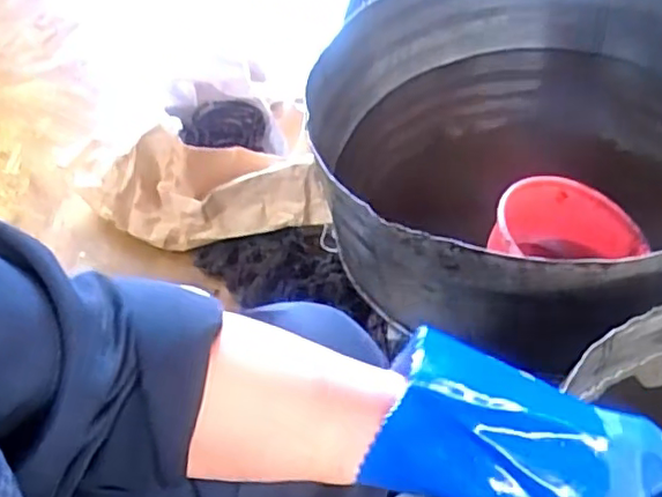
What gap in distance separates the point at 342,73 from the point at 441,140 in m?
0.303

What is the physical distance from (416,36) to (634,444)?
2.471 ft

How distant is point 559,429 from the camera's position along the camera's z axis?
1.035ft

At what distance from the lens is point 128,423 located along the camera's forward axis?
35.4 cm

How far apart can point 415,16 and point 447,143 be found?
0.268 meters

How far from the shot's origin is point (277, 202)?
1.043m

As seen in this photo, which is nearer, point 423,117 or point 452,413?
point 452,413

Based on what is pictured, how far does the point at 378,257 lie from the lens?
693mm

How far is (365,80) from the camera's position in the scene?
3.030ft

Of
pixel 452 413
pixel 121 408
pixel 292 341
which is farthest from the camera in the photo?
pixel 292 341

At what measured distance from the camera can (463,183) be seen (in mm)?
1167

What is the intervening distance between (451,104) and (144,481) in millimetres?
856

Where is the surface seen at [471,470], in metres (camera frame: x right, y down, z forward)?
(0.072, 0.113, 0.326)

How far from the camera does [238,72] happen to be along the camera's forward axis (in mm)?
1318

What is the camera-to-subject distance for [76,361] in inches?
12.59

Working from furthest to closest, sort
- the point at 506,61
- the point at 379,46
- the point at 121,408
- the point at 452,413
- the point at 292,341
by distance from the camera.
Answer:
the point at 506,61 > the point at 379,46 > the point at 292,341 > the point at 121,408 > the point at 452,413

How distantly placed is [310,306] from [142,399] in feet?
0.487

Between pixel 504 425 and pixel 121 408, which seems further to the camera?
pixel 121 408

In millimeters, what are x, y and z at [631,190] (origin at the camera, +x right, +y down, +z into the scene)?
(514, -101, 1076)

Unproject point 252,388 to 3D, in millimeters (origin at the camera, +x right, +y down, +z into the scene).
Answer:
(-41, 76, 364)

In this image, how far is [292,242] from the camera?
1.063 m

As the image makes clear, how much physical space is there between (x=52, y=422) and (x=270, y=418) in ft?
0.344

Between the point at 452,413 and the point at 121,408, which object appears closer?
the point at 452,413
